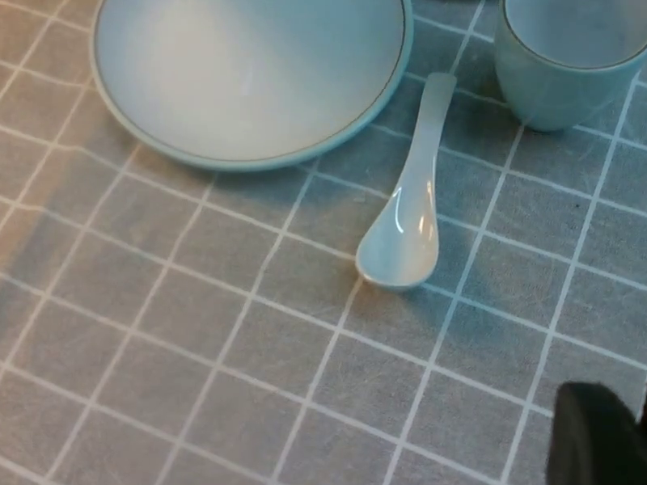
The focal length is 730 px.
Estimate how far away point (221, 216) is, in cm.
39.3
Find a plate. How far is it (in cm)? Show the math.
Position in the image: (251, 42)
Opposite edges: (92, 55), (409, 55)
Size in the image = 409 - 92 = 317 px
Real size ~ 17.8 cm
Distance from the camera = focal length * real size / size in the image = 730 * 17.8 / 317 = 41.0 cm
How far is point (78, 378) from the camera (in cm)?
36.1
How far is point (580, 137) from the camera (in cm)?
40.3
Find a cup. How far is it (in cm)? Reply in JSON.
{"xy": [581, 10], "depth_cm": 37.7}
